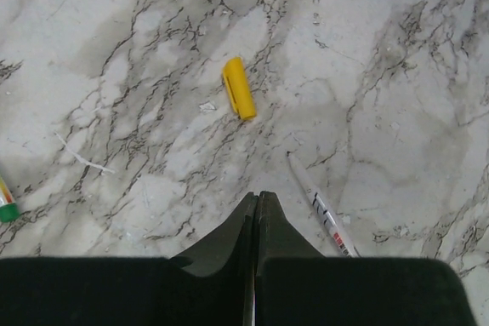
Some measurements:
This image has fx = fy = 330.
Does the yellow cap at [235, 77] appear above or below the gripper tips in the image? Above
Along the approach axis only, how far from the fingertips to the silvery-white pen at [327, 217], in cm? About 3.1 centimeters
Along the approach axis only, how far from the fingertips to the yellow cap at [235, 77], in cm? About 10.2 centimeters
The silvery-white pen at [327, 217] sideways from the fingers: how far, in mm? Right 43 millimeters
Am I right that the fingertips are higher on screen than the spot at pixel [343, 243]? Yes
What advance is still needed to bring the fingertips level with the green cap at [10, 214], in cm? About 1.3 centimeters
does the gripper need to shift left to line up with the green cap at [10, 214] Yes
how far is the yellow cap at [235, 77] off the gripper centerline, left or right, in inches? Left 0.7 inches
